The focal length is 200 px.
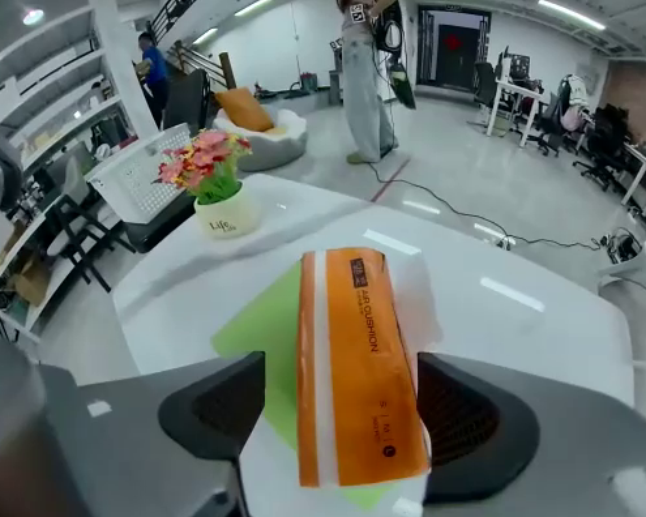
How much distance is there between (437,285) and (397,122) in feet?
9.399

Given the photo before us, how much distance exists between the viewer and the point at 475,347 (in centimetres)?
18.6

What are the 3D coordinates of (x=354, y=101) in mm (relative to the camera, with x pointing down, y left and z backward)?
(-1089, -200, -1140)

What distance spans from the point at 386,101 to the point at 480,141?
246.5 centimetres

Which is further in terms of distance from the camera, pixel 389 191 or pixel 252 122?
pixel 252 122

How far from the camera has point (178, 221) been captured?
559 mm

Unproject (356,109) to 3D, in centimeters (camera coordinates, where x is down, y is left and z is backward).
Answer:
(-104.4, -22.1, -117.0)

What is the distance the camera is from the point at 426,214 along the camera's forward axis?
985 mm

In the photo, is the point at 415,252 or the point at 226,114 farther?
the point at 226,114

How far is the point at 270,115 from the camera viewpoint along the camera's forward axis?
5.658 ft

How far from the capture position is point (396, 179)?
4.095 feet

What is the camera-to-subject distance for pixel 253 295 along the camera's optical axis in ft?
0.933

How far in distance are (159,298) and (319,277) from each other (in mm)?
345

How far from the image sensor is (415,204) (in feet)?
3.441

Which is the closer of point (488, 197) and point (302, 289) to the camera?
point (302, 289)

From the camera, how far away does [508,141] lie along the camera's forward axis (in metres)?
1.735

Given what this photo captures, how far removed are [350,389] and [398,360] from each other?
0.031m

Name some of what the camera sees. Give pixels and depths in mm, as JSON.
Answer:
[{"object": "box", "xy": [358, 360], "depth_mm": 101}]
